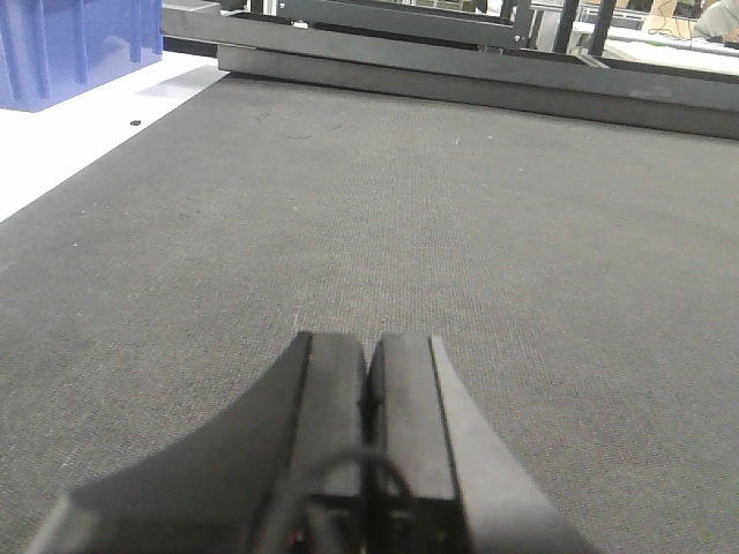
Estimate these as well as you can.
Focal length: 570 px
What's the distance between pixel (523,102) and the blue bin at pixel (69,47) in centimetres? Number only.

76.5

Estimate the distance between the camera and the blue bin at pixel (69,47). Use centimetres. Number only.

76.7

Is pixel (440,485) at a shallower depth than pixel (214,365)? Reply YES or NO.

YES

